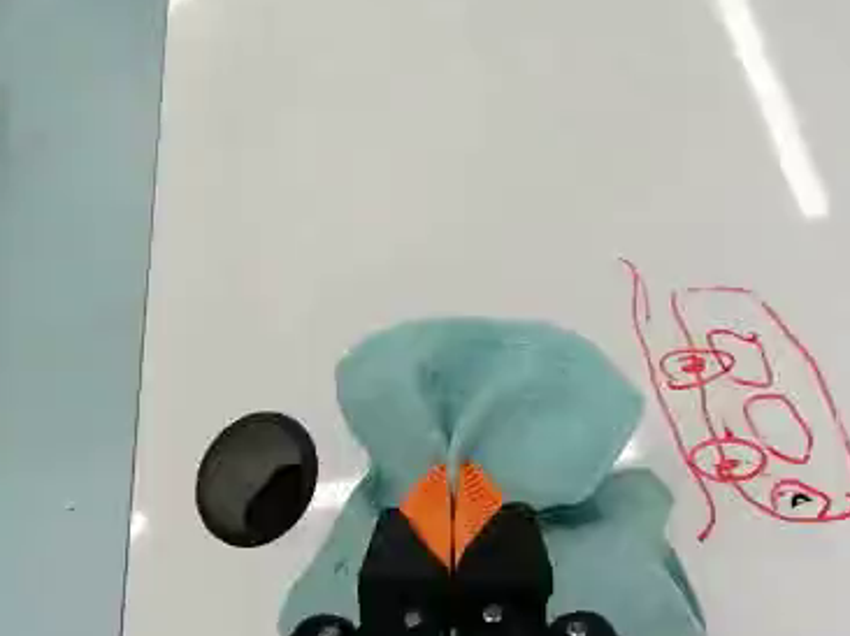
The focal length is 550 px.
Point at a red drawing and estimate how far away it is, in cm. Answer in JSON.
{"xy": [744, 395], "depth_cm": 29.3}
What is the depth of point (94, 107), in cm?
182.9
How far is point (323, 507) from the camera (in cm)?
32.8
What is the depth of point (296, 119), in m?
0.465
